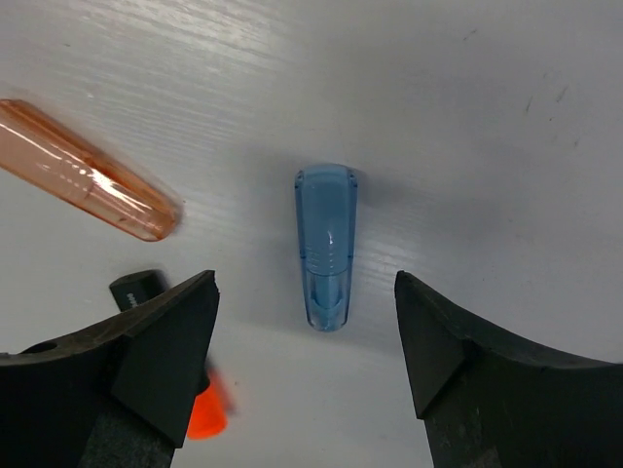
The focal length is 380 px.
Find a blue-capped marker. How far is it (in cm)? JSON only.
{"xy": [325, 187], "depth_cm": 15.9}
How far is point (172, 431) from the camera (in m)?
0.105
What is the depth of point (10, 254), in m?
0.188
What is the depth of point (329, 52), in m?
0.150
